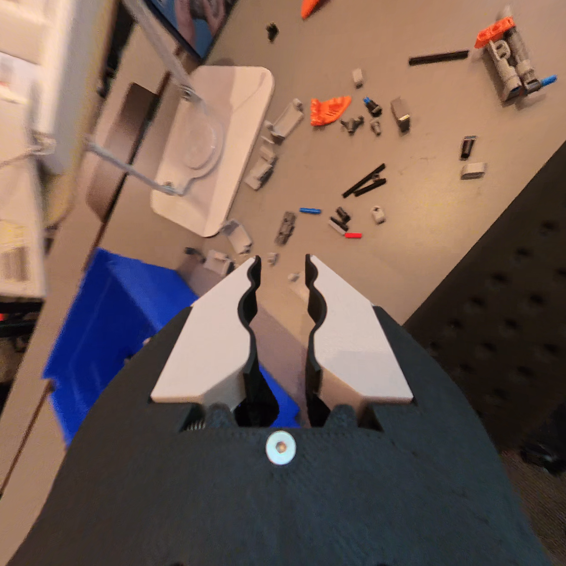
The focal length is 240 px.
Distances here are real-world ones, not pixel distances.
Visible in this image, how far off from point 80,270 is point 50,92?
0.44m

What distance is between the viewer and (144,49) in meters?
0.43

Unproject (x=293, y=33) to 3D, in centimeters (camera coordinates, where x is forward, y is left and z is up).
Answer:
(28.5, -1.3, 29.9)

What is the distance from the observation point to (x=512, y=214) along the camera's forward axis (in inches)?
6.83

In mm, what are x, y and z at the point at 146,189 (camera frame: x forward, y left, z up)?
(404, 232, 160)

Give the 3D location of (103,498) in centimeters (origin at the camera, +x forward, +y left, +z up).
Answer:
(4.3, 3.2, -3.9)

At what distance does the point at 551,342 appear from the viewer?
15.6cm

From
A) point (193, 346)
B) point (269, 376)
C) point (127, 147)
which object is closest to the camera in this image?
point (193, 346)

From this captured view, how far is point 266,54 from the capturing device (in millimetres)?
302

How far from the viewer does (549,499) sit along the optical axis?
2.277ft

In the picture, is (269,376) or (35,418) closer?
(269,376)

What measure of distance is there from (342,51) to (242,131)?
0.456 ft

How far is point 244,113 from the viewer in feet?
1.01

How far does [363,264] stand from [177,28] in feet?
1.29

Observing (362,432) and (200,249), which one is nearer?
(362,432)

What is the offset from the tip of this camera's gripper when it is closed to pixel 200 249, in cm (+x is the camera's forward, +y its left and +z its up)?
(18.9, 11.9, 3.3)

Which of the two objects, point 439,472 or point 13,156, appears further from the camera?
point 13,156

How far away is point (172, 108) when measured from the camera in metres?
0.38

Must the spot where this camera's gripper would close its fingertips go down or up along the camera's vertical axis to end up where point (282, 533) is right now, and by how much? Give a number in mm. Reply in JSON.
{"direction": "down", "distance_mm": 56}

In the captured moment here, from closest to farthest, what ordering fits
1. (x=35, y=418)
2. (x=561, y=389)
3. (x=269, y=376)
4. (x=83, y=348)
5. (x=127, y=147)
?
(x=561, y=389) → (x=269, y=376) → (x=83, y=348) → (x=127, y=147) → (x=35, y=418)

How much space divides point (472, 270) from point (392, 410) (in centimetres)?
17.2

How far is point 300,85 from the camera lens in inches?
10.92

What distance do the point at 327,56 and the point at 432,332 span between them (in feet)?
1.01

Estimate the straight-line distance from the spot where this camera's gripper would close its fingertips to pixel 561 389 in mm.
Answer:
199

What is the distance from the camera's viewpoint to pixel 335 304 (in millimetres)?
95

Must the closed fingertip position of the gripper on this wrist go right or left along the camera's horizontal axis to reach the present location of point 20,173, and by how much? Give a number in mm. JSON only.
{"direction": "left", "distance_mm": 191}

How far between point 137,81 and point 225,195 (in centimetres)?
33.6
